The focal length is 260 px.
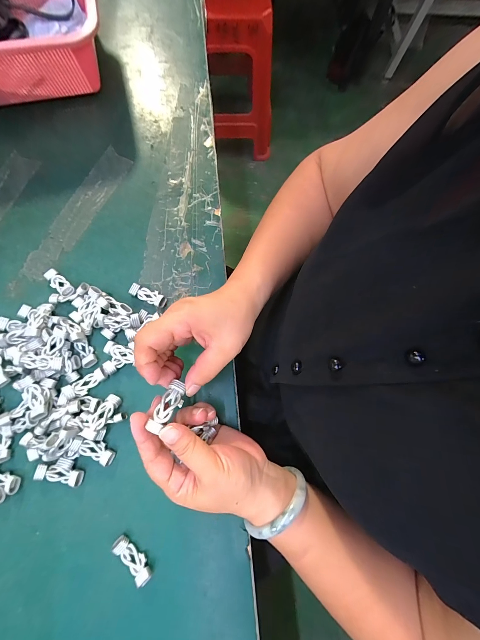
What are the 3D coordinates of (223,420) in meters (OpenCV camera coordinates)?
(-0.018, 0.110, 0.288)

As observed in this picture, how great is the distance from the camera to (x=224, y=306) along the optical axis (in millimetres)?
225

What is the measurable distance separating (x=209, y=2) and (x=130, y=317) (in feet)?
3.307

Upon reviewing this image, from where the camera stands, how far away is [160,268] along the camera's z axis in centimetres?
32.4

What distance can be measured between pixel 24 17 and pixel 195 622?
750 millimetres

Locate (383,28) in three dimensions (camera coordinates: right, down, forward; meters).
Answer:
(0.721, -1.462, 1.319)

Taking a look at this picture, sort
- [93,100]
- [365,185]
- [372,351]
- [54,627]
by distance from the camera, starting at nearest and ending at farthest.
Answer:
1. [372,351]
2. [365,185]
3. [54,627]
4. [93,100]

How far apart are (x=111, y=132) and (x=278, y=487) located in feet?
1.561

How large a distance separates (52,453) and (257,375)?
233 millimetres

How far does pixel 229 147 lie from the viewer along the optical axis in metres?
1.155

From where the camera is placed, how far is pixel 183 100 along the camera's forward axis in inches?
14.95

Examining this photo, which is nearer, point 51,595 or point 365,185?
point 365,185

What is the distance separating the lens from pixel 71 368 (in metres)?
0.284

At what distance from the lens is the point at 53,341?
283mm

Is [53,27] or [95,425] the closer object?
[95,425]

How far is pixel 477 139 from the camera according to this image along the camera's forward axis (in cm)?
15.0

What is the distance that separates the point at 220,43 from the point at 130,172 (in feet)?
2.728

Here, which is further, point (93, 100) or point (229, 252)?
point (229, 252)

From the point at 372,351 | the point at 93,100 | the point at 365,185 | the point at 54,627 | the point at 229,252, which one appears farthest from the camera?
the point at 229,252

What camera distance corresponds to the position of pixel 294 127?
4.141 ft

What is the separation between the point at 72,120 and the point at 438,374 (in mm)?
509

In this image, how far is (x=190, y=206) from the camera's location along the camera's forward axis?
345mm

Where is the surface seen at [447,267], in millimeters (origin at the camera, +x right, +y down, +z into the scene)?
(125, -32, 158)
